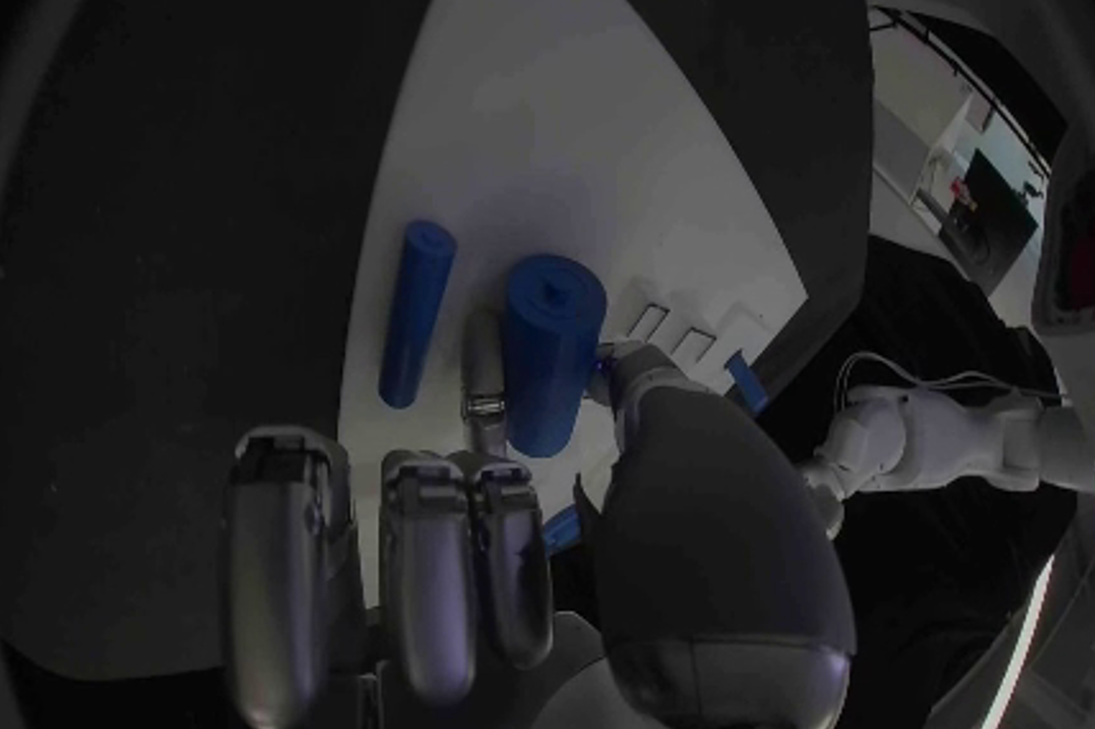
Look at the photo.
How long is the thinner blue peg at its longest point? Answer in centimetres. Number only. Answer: 5.1
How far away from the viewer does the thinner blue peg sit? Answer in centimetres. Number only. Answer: 8.8
